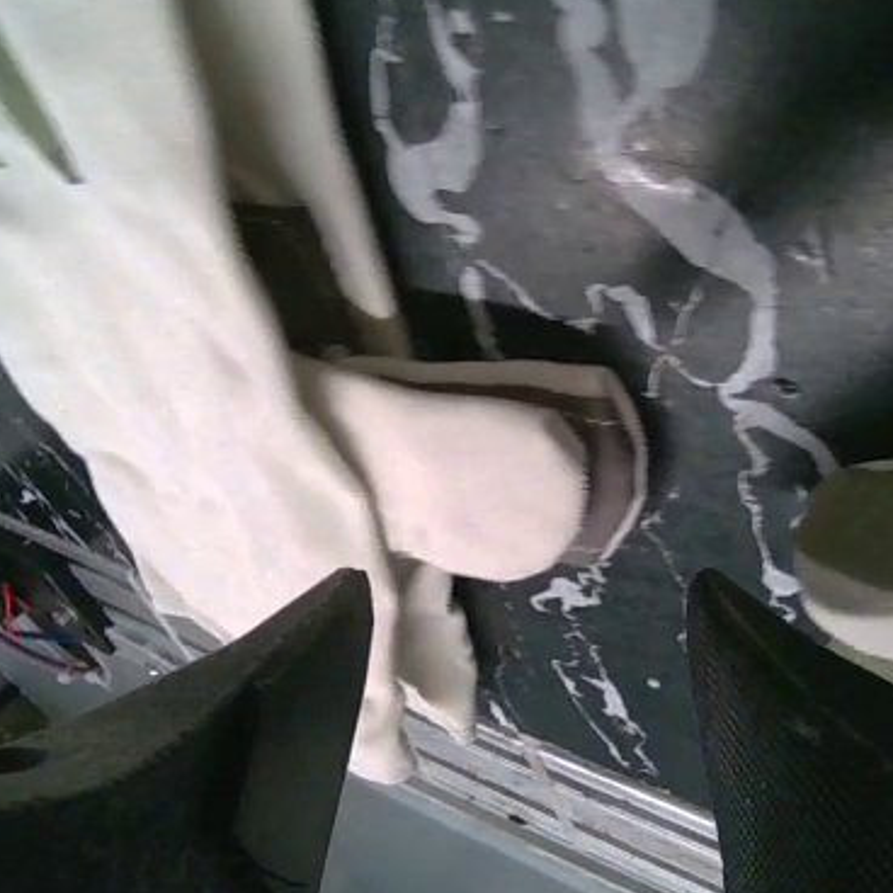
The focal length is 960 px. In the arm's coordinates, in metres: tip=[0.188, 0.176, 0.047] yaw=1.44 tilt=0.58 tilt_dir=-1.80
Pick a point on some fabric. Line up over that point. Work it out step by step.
Fabric: pixel (18, 49)
Spot straight below the gripper: (593, 509)
Gap right in the image ≈ -0.090 m
Gap up in the image ≈ 0.063 m
Image right, in the arm's axes = (cos(yaw), sin(yaw)) = (cos(1.44), sin(1.44)) = (0.130, 0.991)
Image up, in the arm's axes = (-sin(yaw), cos(yaw)) = (-0.991, 0.130)
Move = gap right × image right + gap up × image up = -0.090 × (0.130, 0.991) + 0.063 × (-0.991, 0.130) = (-0.074, -0.081) m
New position = tip + move = (0.188, 0.176) + (-0.074, -0.081) = (0.114, 0.095) m
Length of the move = √((-0.074)² + (-0.081)²) = 0.110 m
Lined up already (within 0.02 m)? 0.110 ≥ 0.02, so no
